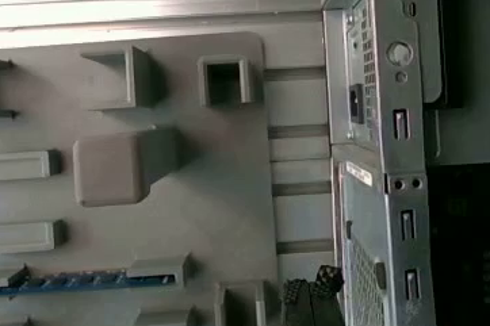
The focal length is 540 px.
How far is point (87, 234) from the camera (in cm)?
36.0
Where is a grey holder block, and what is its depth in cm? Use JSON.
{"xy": [117, 167], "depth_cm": 22.5}
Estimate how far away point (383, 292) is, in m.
0.212
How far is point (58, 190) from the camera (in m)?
0.361
